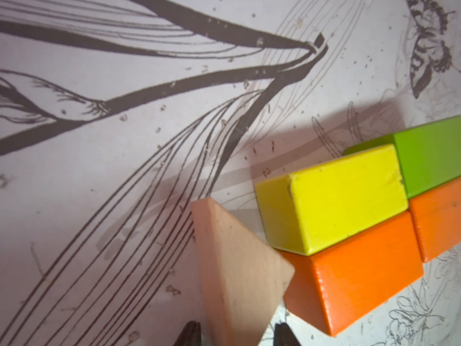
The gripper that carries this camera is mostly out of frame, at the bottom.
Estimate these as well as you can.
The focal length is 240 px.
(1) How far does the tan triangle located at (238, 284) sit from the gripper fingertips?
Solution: 3.1 cm
